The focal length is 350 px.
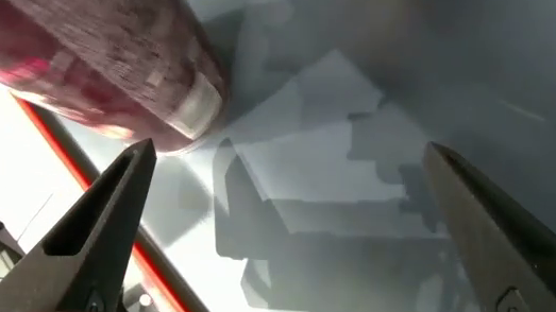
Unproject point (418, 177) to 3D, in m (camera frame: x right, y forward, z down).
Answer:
(0.074, 0.186, 0.012)

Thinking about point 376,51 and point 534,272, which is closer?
point 534,272

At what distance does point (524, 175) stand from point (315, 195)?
0.358ft

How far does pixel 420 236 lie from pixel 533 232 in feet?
0.328

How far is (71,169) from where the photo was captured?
0.196m

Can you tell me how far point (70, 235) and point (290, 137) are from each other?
0.129 metres

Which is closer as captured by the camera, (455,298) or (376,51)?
(455,298)

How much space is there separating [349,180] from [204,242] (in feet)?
0.277

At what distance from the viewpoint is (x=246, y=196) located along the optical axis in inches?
7.40

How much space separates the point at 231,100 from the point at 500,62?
0.151 meters

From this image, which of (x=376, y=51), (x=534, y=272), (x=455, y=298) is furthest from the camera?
(x=376, y=51)

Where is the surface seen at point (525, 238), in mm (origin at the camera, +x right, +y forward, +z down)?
(59, 84, 20)

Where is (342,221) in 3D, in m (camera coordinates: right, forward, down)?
(0.034, 0.183, 0.035)

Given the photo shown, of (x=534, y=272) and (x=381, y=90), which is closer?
(x=534, y=272)

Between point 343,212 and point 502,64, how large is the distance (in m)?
0.121

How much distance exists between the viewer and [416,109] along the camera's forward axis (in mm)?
193

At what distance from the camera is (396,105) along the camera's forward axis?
19.4 centimetres

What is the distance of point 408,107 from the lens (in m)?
0.193

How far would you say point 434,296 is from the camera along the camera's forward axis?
6.85 inches

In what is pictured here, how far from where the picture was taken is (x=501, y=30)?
0.654 feet

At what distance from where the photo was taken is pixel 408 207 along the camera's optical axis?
183 mm

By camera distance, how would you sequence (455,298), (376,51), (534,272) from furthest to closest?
(376,51)
(455,298)
(534,272)

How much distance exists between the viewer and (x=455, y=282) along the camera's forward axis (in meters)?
0.175
